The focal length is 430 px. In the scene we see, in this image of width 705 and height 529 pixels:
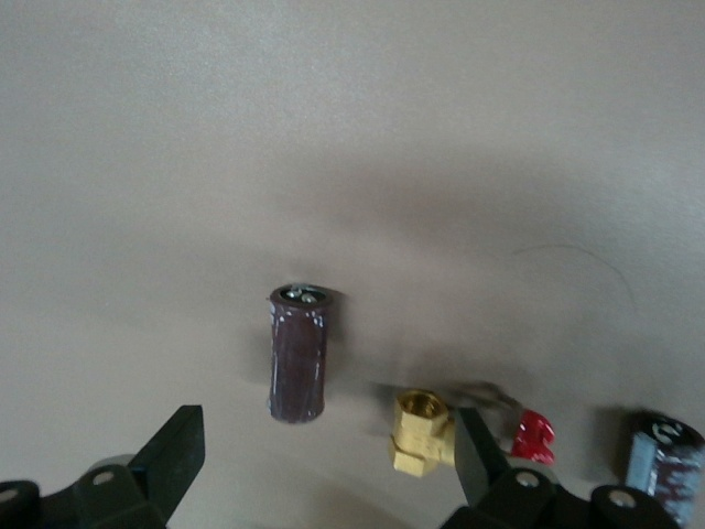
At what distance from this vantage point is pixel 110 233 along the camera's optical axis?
0.215m

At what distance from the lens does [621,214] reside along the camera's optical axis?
0.627ft

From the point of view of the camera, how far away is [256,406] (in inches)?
9.33

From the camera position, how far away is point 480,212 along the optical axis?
197 mm

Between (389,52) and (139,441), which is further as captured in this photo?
(139,441)

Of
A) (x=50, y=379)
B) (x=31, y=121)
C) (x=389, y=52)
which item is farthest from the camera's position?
(x=50, y=379)

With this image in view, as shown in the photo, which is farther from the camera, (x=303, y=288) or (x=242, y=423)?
(x=242, y=423)

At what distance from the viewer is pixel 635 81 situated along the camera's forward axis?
0.578 ft

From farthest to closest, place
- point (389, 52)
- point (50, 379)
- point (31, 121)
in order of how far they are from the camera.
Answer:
point (50, 379) → point (31, 121) → point (389, 52)

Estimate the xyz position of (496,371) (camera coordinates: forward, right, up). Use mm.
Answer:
(218, 72, -53)

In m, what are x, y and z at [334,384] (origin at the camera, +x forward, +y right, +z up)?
(0.229, -0.012, -0.062)

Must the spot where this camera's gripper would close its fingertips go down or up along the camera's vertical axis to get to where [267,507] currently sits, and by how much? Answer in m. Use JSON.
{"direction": "down", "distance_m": 0.082}

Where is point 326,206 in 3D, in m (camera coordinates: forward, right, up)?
(0.202, -0.014, 0.030)

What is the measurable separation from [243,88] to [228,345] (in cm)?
12.8

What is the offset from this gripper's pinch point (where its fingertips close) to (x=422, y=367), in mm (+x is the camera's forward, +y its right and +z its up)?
(57, 45, 11)

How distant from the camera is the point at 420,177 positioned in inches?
7.66

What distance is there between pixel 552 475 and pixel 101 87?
0.770 feet

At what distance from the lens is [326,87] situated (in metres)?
0.188

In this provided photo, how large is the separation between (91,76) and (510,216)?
203 mm

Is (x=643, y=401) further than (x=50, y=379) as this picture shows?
No

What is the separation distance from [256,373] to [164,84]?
14.9 centimetres

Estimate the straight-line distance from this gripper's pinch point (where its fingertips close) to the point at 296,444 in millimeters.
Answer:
89

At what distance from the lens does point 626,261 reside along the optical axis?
0.646 feet

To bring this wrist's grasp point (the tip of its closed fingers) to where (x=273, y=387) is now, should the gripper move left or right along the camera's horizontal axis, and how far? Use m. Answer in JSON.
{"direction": "left", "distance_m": 0.029}

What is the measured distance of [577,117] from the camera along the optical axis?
0.597 feet

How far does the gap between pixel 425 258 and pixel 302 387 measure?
8.4 cm

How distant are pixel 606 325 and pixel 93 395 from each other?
11.01 inches
